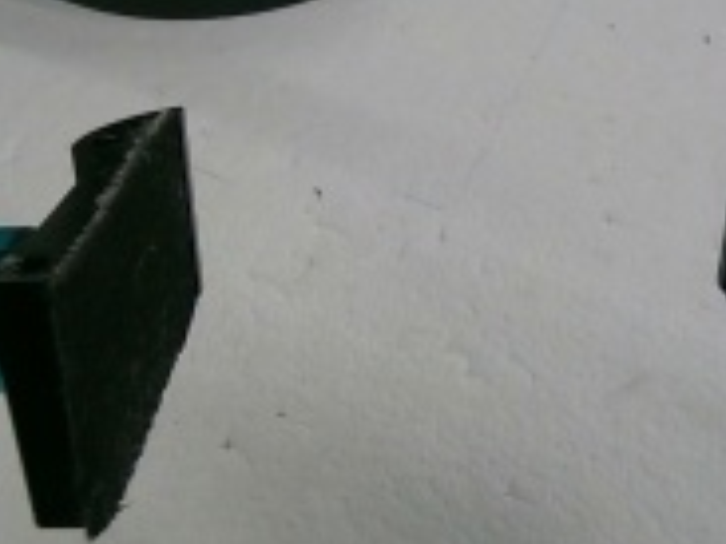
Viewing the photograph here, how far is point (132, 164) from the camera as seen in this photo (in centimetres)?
9.0

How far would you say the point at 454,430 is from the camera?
163 millimetres

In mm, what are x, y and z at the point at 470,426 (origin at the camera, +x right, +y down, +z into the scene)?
(20, 29, 163)

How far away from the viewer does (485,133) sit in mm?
210

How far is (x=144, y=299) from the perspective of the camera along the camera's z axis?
3.62 inches

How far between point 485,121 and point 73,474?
0.156 meters

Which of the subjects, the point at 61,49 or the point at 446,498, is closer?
the point at 446,498

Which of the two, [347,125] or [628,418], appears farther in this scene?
[347,125]

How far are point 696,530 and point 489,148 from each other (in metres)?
0.097

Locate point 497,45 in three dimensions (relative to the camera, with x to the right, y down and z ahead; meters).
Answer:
(0.037, -0.061, 0.230)

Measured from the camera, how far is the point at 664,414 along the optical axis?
16.3cm

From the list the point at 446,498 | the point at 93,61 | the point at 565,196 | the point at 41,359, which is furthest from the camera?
the point at 93,61

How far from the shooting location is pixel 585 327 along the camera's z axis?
0.574ft

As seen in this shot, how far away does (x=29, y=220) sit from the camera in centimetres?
20.0

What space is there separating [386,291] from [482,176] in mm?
40

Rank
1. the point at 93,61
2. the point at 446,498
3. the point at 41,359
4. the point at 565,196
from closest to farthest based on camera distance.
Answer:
1. the point at 41,359
2. the point at 446,498
3. the point at 565,196
4. the point at 93,61

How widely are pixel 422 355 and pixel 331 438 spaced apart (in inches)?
0.97

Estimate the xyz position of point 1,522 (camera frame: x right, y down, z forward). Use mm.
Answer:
(-64, 44, 157)

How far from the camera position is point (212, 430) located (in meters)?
0.166

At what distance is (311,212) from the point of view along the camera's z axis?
0.197 m

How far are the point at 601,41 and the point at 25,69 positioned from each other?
6.14 inches

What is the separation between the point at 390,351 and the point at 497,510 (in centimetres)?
3.8

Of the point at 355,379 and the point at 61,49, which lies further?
the point at 61,49
